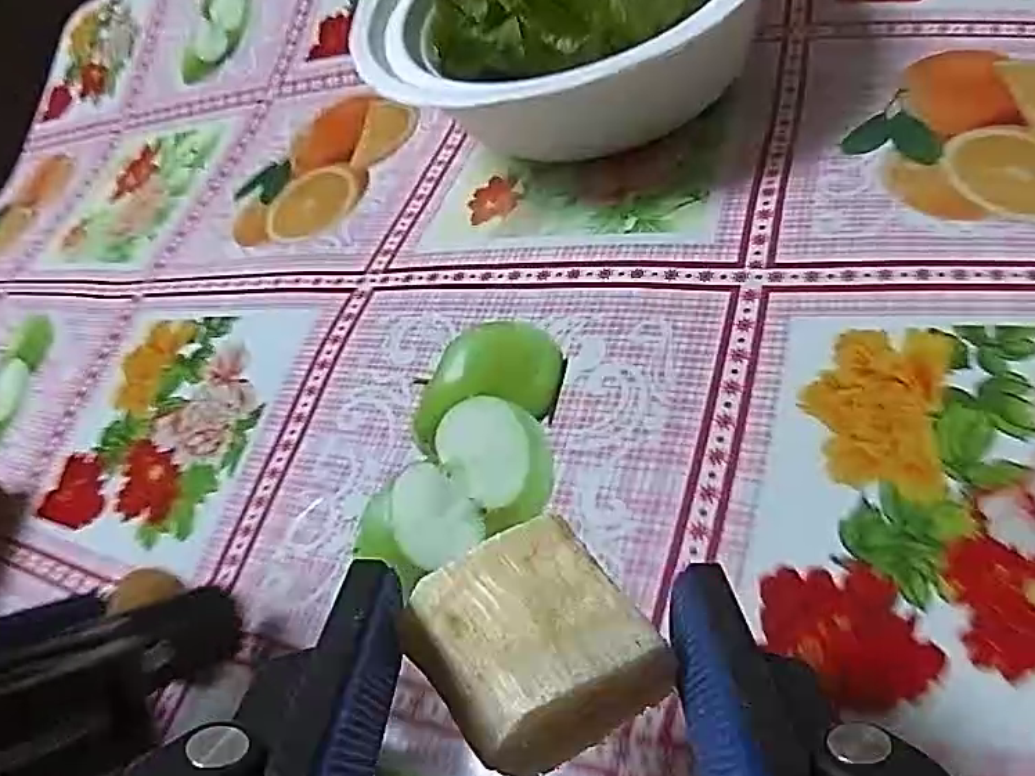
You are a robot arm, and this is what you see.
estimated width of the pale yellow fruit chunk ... 0.028 m.
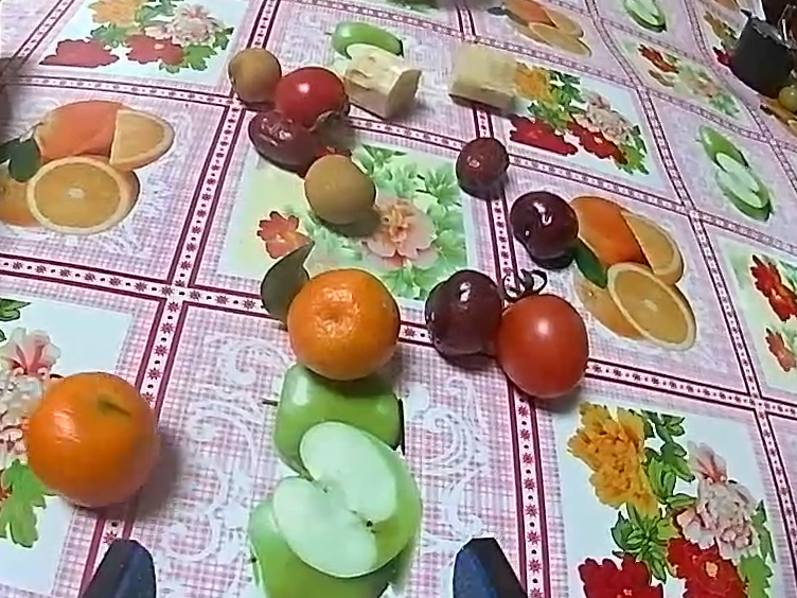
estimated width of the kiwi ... 0.028 m.
